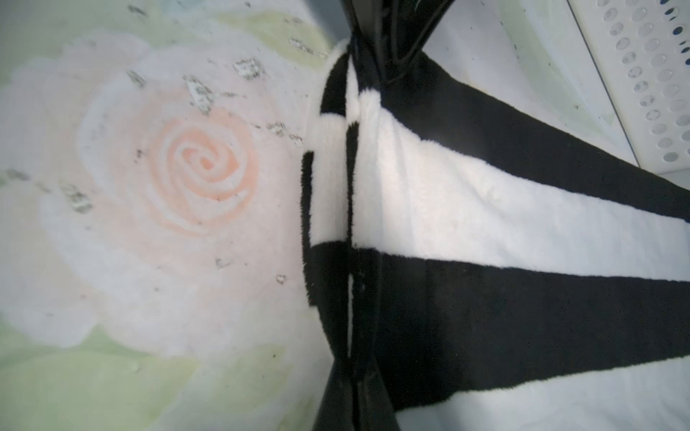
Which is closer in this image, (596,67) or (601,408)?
(601,408)

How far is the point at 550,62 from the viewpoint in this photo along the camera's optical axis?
225 mm

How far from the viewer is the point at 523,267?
153mm

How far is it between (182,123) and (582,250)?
26.3 cm

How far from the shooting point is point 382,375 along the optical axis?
104 mm

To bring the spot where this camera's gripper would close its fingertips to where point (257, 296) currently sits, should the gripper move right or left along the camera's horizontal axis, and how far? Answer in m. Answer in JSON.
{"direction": "left", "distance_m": 0.036}

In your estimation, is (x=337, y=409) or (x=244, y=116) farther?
(x=244, y=116)

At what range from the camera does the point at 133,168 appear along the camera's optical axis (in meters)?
0.09

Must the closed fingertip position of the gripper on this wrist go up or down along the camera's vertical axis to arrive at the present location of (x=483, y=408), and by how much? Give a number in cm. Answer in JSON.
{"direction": "down", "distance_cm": 3.7}

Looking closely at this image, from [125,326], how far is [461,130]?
0.19 metres

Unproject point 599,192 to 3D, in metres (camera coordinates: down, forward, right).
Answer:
(-0.023, 0.205, 0.214)

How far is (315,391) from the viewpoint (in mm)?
99

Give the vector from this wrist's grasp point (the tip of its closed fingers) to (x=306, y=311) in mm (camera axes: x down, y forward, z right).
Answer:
(-15, 8, -18)

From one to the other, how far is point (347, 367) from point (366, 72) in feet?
0.36

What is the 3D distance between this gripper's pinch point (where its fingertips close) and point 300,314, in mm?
26

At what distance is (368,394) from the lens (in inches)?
2.78

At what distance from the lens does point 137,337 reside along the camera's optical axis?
8.1 cm

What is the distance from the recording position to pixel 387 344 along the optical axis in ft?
0.35

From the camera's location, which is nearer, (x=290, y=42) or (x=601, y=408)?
(x=290, y=42)

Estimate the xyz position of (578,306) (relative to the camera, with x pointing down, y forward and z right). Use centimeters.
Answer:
(5.5, 16.8, 16.1)

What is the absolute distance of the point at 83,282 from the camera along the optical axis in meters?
0.08

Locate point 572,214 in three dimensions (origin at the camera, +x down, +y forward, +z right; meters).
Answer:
(-0.005, 0.186, 0.173)

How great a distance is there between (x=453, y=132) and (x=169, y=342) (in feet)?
0.56

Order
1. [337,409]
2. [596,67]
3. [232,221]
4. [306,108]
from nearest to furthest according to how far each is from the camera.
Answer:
[337,409] → [232,221] → [306,108] → [596,67]

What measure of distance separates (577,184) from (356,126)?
8.01 inches

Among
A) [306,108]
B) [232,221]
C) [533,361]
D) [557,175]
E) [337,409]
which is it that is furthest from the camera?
[557,175]

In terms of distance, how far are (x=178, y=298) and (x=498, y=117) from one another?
0.21 meters
